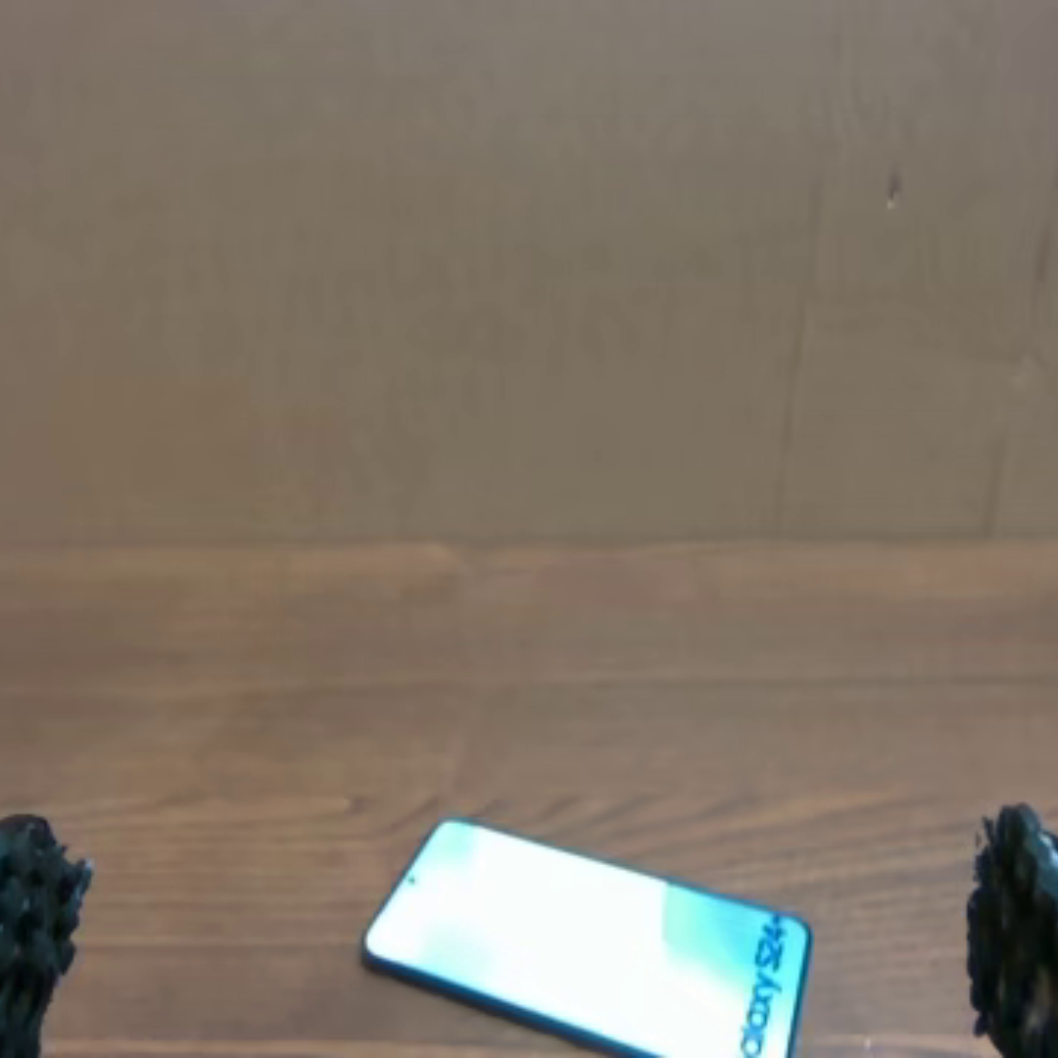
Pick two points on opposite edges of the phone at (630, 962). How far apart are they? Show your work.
True size ~ 15.6 cm
Endpoints: (393, 893), (796, 1011)
Size in pixels = sqrt((796 - 393)**2 + (1011 - 893)**2) = 420 px
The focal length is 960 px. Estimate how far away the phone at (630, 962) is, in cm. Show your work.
Depth = focal length * true size / size in pixels = 960 * 15.6 / 420 = 35.7 cm
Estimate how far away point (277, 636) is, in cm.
56.1
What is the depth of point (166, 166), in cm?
56.6
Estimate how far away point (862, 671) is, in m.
0.518
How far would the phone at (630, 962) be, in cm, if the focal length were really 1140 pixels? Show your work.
Depth = focal length * true size / size in pixels = 1140 * 15.6 / 420 = 42.3 cm
